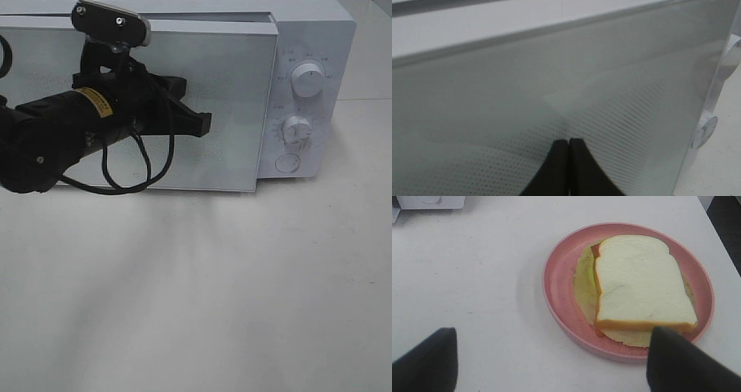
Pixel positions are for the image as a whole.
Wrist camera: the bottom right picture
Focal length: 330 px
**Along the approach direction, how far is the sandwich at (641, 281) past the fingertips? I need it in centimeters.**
25.1

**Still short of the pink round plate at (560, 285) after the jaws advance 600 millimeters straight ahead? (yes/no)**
No

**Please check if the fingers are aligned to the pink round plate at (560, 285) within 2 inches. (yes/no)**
No

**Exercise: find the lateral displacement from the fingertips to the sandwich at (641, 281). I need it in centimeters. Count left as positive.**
-10.6

